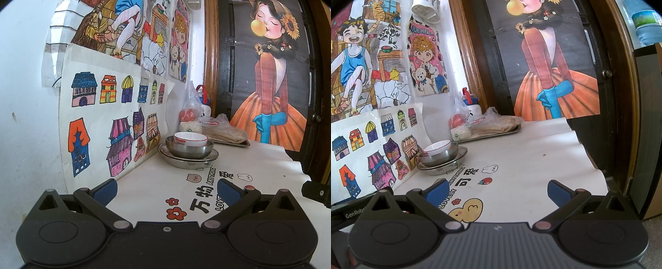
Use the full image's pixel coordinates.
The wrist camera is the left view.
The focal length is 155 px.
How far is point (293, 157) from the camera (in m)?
0.87
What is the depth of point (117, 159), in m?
0.30
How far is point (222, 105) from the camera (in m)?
0.96
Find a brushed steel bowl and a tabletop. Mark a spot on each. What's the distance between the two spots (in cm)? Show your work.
Brushed steel bowl: at (189, 149), depth ≈ 36.1 cm
Tabletop: at (259, 172), depth ≈ 37.4 cm
Gap in the image plane ≈ 21.5 cm
Depth gap = 37.4 − 36.1 = 1.3 cm
Distance = √(gap in the image plane² + depth gap²) = √(21.5² + 1.3²) = 21.5 cm
